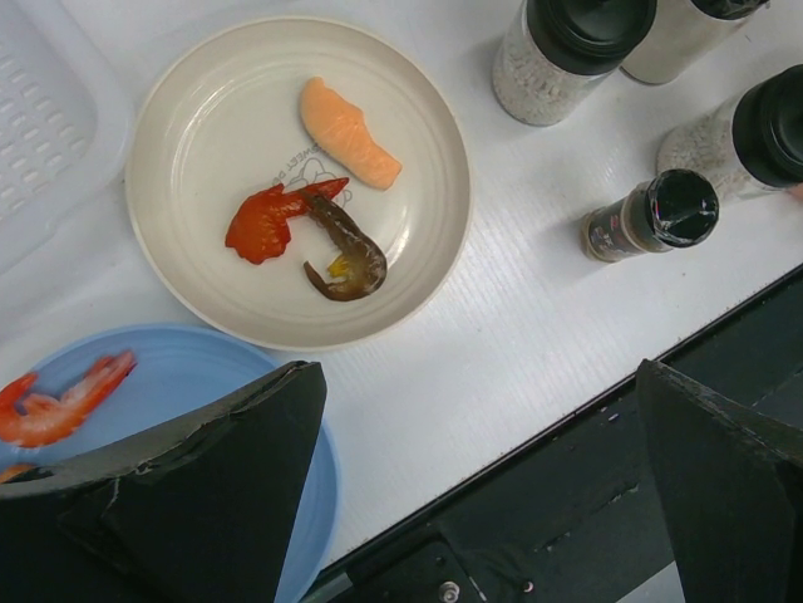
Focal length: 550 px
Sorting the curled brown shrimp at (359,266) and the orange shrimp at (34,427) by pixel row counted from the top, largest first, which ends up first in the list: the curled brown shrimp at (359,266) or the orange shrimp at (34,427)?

The orange shrimp.

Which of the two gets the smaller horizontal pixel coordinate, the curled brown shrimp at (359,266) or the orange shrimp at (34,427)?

The orange shrimp.

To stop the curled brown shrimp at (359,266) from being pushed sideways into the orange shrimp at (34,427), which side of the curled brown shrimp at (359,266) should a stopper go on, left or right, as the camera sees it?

Left.

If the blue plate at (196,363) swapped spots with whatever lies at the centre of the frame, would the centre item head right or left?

Left.

